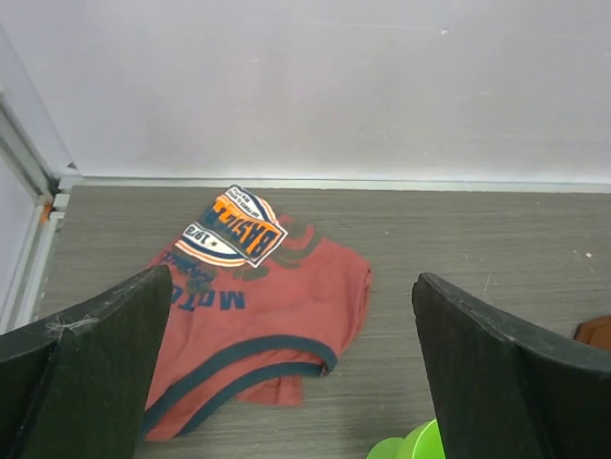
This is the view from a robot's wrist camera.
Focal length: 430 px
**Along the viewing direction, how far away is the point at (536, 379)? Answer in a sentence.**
I'd say 7 centimetres.

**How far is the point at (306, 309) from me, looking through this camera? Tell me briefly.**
48 centimetres or so.

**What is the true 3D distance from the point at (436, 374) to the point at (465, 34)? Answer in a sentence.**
My estimate is 42 centimetres.

